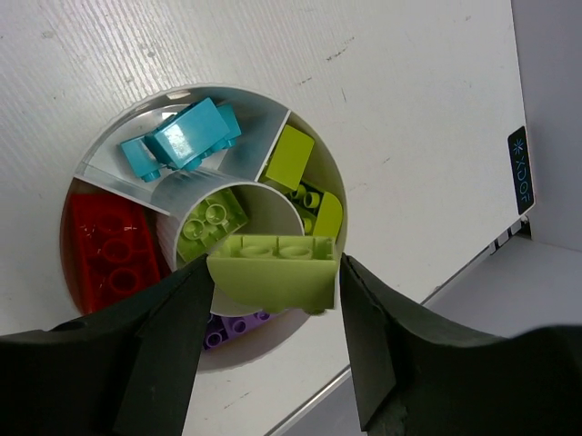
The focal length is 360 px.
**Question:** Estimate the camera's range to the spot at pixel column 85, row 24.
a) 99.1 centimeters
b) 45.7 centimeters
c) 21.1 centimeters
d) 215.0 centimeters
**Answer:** c)

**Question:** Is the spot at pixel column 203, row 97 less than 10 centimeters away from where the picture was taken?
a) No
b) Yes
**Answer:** a)

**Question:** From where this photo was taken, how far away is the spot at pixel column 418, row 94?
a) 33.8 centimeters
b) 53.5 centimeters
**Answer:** a)

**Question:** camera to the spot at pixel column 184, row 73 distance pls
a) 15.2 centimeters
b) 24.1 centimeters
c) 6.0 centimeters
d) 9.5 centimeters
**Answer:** b)

